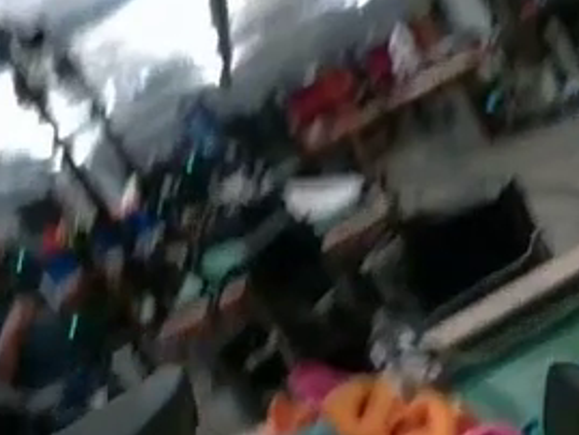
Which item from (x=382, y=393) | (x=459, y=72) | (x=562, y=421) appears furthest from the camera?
(x=459, y=72)

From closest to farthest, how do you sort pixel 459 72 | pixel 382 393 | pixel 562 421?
pixel 562 421 < pixel 382 393 < pixel 459 72

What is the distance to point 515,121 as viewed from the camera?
4.957 m

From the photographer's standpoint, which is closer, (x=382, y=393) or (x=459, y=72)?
(x=382, y=393)

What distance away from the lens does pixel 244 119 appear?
472.3 centimetres

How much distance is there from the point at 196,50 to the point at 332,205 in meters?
2.855

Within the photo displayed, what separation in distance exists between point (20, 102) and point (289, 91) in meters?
1.688

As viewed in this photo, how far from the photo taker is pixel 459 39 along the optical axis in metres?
4.846

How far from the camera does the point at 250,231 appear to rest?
65.3 centimetres

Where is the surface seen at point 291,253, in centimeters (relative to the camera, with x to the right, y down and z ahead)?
(0.2, 3.3, 63.0)

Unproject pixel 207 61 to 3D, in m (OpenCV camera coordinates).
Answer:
(-0.519, -0.991, 4.580)

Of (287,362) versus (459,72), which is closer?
(287,362)

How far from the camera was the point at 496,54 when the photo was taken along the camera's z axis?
483.7 cm

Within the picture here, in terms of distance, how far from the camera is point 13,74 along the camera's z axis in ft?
14.095

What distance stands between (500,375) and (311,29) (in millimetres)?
4274

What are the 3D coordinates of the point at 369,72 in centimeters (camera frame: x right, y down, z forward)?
(54.5, -97.9, 481.2)

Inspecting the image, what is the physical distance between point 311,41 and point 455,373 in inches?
165.12

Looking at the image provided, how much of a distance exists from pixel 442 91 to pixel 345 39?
2.484 ft

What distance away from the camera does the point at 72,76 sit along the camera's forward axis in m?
4.395

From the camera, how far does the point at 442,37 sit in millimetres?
4837

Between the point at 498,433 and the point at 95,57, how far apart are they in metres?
4.317

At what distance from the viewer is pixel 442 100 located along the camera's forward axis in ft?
16.011
